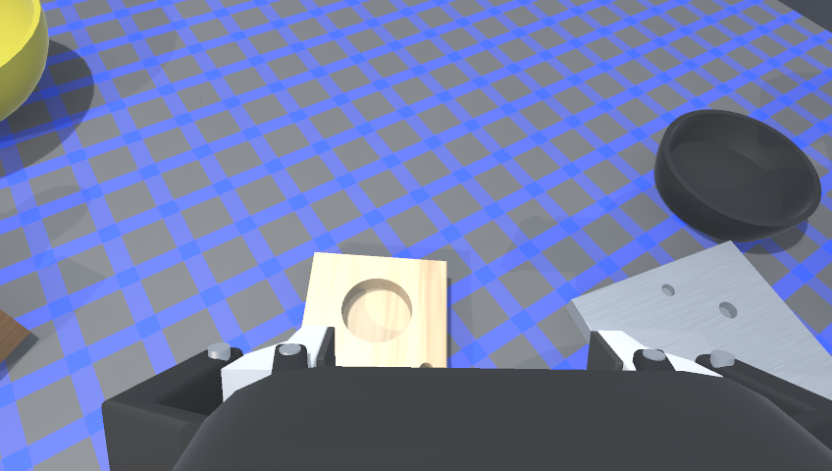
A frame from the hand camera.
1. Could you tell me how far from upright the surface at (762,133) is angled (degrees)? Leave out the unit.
6
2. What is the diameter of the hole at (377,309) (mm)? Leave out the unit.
31
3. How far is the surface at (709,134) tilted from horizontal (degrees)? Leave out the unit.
73
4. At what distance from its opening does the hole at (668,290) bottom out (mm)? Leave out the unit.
3
